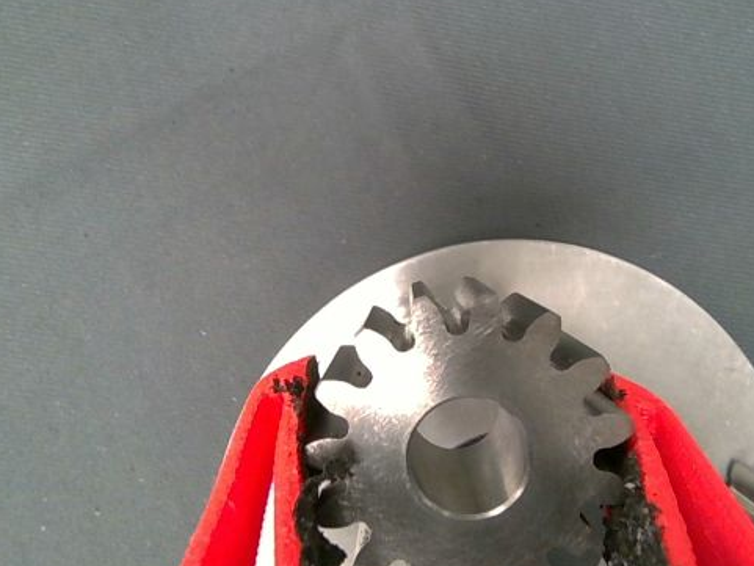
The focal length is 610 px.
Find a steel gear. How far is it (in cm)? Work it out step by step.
Location: (436, 502)
Edges: (319, 400), (614, 501)
Span in pixels = sqrt((614 - 319)**2 + (501 - 400)**2) = 312 px
Actual span ~ 3.9 cm
Depth = focal length * actual span / span in pixels = 610 * 3.9 / 312 = 7.6 cm
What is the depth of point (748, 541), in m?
0.06
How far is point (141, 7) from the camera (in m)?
0.14
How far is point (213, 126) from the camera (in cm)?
14.6
